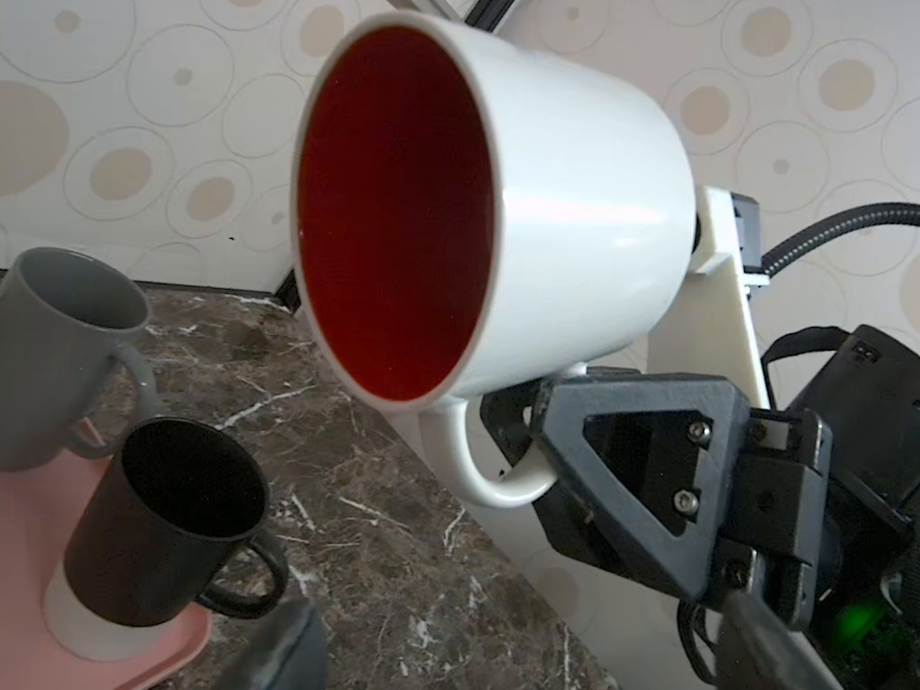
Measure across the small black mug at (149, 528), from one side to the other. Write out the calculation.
Actual size ≈ 9.7 cm
Edge pixels: (122, 439), (176, 615)
Size in the image = √((176 − 122)² + (615 − 439)²) = 184 px
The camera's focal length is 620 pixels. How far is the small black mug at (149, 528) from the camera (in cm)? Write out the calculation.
Distance = focal length × actual size / size in the image = 620 × 9.7 / 184 = 32.7 cm
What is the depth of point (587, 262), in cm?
14.1
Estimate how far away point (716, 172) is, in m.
0.76
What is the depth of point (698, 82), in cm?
77.5
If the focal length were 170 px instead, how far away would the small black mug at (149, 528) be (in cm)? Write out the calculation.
Distance = focal length × actual size / size in the image = 170 × 9.7 / 184 = 9.0 cm
